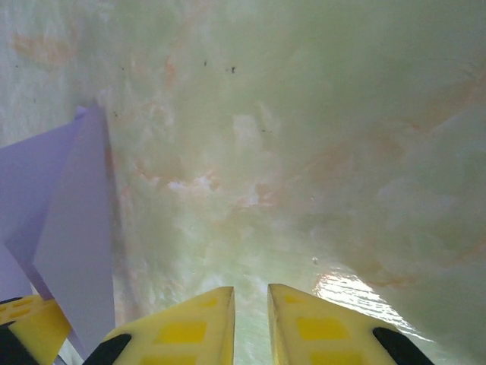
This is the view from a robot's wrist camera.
range to the paper seen at 55,214 from gripper tips (cm)	15
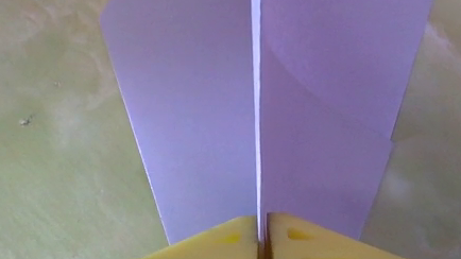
range to the paper seen at 263,23 from gripper tips (cm)	7
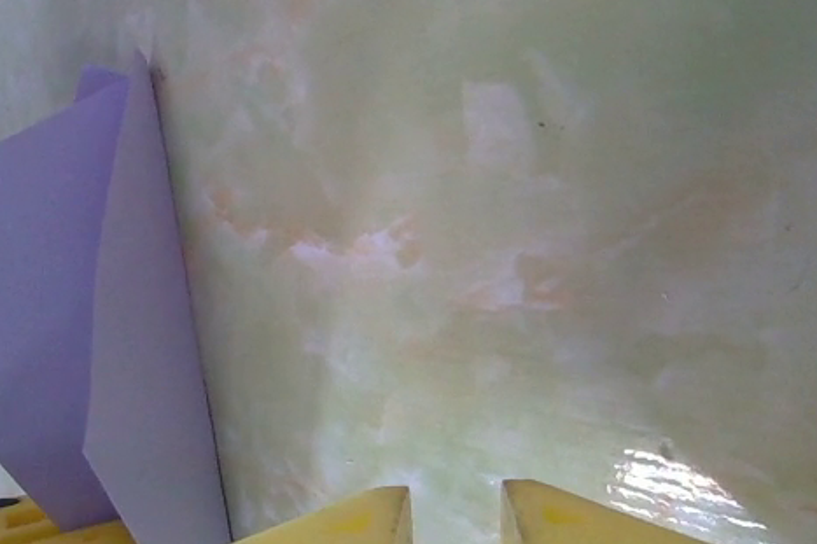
range to the paper seen at 109,431 from gripper tips (cm)	11
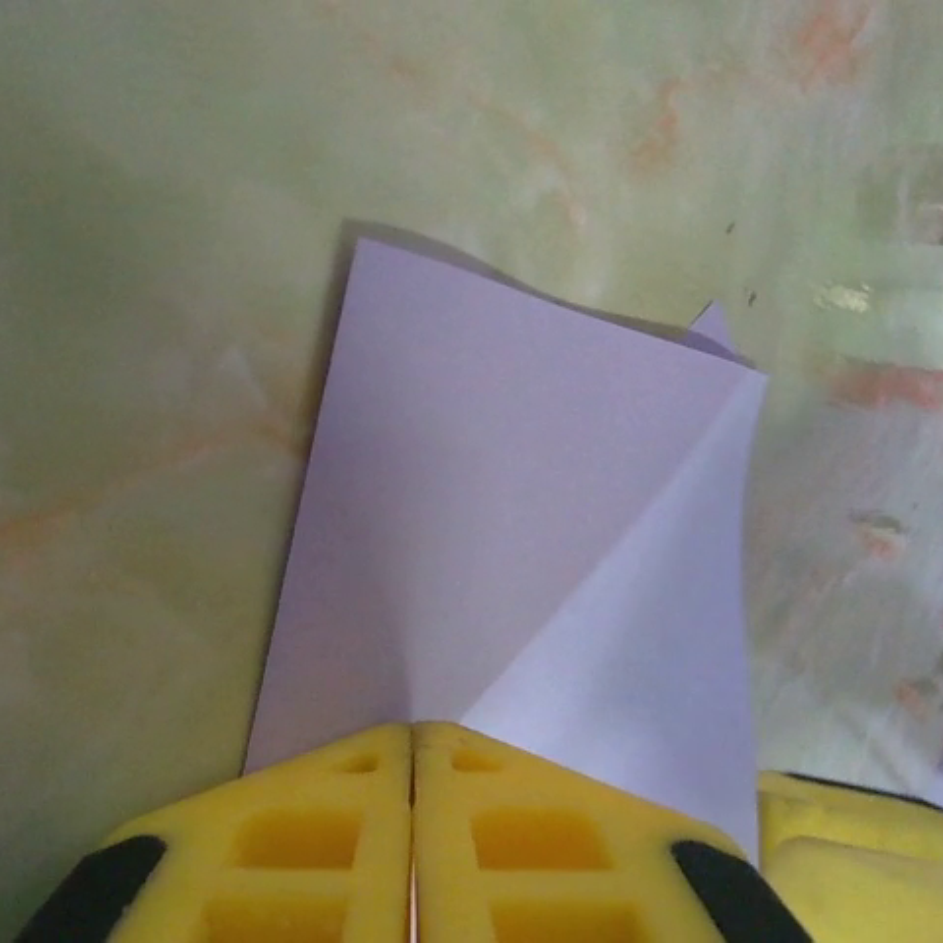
range to the paper seen at 515,560 from gripper tips (cm)	2
